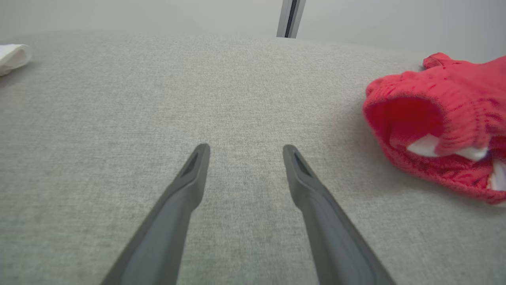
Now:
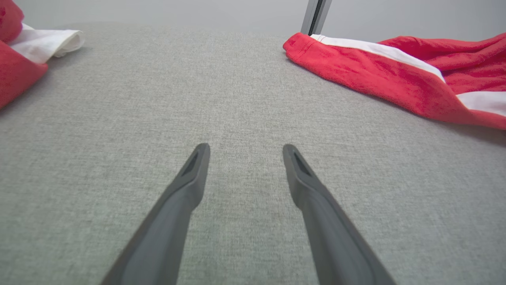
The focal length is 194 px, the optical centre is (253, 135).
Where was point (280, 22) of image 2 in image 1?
[256, 23]
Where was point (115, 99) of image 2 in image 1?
[57, 122]
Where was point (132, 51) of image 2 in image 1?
[85, 63]
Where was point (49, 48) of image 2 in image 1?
out of view
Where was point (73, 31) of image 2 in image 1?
[16, 46]
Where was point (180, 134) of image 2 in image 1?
[128, 160]
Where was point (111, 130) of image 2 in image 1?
[48, 161]
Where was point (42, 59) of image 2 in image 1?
out of view
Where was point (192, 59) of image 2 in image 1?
[152, 68]
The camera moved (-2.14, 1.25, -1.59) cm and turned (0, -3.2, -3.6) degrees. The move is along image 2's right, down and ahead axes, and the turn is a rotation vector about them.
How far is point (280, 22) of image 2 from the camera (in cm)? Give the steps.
Same point in image 1: (256, 23)
Lens distortion: small
With the camera's turn undone = (256, 23) rotated by (0, 3.2, 3.6) degrees = (274, 23)
Disparity in x = 274 − 280 = -6 px, too small to triangulate
Depth ≈ 60.7 cm
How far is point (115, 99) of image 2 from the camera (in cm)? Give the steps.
Same point in image 1: (57, 122)
Lens distortion: too large to triangulate
Depth ≈ 16.8 cm
